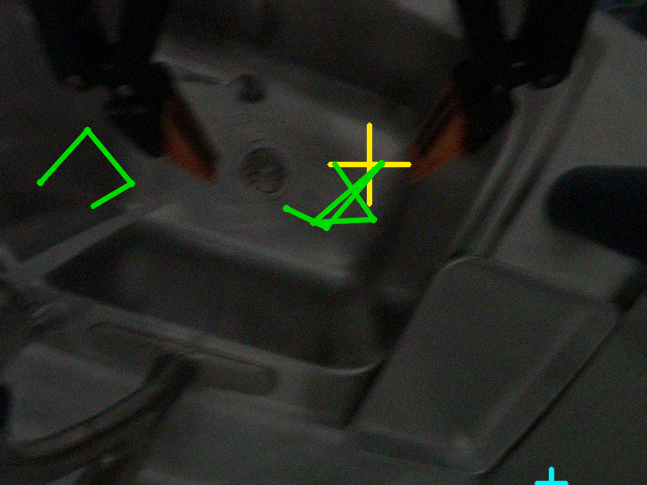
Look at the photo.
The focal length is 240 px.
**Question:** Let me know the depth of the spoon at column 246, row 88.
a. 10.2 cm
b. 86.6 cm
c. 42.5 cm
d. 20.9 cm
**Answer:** c. 42.5 cm

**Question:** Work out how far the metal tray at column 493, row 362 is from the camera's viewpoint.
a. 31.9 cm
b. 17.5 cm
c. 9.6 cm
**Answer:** a. 31.9 cm

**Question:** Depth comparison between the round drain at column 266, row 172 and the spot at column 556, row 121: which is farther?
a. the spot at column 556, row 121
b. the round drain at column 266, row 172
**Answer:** b. the round drain at column 266, row 172

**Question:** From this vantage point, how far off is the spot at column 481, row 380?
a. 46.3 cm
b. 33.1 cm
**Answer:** b. 33.1 cm

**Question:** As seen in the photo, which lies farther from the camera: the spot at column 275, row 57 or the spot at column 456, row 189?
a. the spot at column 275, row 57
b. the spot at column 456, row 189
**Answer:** a. the spot at column 275, row 57

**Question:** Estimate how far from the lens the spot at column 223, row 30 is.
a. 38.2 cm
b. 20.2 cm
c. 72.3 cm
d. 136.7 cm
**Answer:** a. 38.2 cm

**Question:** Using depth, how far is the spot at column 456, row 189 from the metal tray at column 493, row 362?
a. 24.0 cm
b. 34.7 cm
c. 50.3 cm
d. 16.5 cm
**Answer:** a. 24.0 cm

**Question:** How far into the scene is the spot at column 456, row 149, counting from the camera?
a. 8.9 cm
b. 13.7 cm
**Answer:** b. 13.7 cm

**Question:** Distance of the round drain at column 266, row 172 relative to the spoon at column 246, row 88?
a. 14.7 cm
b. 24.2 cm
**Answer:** a. 14.7 cm

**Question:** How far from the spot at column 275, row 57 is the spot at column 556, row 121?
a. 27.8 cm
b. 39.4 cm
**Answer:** b. 39.4 cm

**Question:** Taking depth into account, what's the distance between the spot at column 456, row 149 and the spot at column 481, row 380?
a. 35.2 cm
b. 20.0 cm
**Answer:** a. 35.2 cm

